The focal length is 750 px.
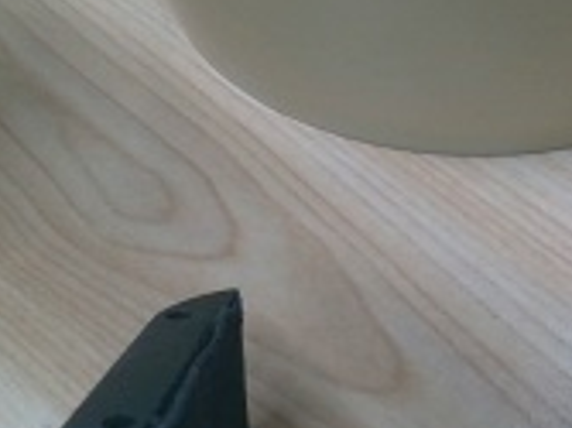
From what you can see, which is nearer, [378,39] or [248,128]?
[378,39]

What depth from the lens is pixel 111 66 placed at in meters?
0.15

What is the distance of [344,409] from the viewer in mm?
106

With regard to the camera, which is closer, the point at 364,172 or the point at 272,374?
the point at 272,374

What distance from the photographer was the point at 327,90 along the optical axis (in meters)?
0.13

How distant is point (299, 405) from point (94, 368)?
3.2 centimetres

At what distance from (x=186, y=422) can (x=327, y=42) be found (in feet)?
0.24

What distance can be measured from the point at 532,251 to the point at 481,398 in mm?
28

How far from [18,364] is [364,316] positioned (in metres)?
0.05

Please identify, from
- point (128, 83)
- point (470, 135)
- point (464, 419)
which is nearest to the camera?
point (464, 419)

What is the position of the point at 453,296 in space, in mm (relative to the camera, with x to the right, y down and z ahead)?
(27, 13, 115)

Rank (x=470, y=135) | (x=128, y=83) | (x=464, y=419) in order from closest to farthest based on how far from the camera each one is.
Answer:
(x=464, y=419), (x=470, y=135), (x=128, y=83)

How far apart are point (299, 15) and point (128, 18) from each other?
2.22 inches

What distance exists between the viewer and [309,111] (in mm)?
136

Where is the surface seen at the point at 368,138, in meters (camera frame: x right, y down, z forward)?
(0.015, -0.013, 0.134)

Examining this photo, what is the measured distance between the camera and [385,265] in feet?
0.39

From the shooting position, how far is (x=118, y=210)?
0.13 meters

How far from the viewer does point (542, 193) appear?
124 mm

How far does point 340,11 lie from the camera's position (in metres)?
0.11

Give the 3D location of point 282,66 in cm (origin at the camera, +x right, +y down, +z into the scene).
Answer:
(0.0, -2.5, 13.1)

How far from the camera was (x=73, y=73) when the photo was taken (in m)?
0.15

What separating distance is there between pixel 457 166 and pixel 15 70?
0.290 feet

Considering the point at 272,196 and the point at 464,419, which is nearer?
the point at 464,419
